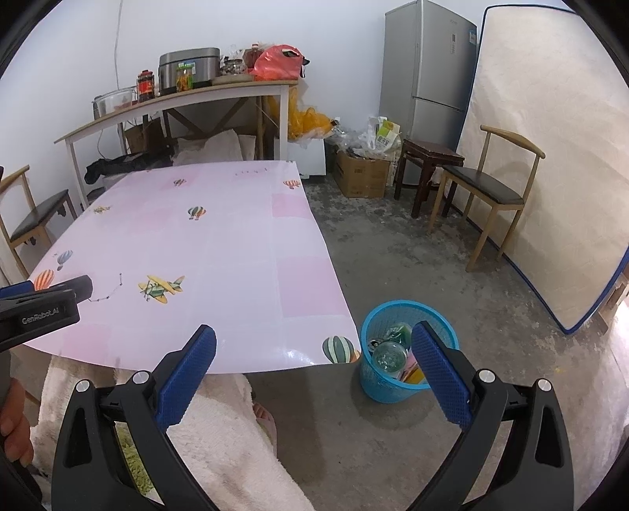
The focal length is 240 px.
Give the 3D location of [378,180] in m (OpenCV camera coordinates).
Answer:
(0.446, -0.535, 1.514)

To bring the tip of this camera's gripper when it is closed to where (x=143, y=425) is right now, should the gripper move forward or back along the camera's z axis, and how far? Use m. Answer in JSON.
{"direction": "back", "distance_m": 0.087}

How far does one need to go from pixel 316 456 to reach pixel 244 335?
49.6 cm

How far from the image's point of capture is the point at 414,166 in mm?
1615

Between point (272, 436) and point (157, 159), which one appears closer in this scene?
point (272, 436)

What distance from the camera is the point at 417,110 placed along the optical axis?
54.42 inches

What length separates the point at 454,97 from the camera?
4.241 feet

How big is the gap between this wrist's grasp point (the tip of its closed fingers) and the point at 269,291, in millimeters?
142

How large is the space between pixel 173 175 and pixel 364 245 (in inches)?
35.00

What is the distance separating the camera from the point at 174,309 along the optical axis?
0.232 m

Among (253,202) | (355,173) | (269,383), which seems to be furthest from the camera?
(355,173)

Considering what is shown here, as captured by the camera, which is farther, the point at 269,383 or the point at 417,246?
the point at 417,246

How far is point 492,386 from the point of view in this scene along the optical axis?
0.181ft

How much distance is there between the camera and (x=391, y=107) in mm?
1670

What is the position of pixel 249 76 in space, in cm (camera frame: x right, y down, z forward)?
(-23.1, -67.9, 68.0)

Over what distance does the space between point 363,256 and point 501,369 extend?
2.562 ft

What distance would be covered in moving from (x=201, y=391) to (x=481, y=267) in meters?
1.342

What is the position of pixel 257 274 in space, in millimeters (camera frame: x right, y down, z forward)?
(-65, 16, 284)

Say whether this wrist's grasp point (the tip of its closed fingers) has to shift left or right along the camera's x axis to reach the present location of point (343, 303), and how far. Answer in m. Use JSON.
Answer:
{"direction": "right", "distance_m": 0.033}

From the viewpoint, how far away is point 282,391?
23.91 inches

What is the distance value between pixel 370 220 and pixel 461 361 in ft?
4.406

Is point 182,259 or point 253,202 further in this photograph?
point 253,202

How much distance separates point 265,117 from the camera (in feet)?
5.142

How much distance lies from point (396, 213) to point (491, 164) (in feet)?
2.493

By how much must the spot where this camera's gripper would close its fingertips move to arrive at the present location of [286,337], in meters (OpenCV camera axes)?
(-0.024, 0.036, 0.089)

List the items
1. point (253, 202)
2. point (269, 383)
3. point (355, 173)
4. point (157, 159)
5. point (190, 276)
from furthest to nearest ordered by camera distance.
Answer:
point (355, 173) > point (157, 159) > point (269, 383) > point (253, 202) > point (190, 276)

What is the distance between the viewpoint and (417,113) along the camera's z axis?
4.593 feet
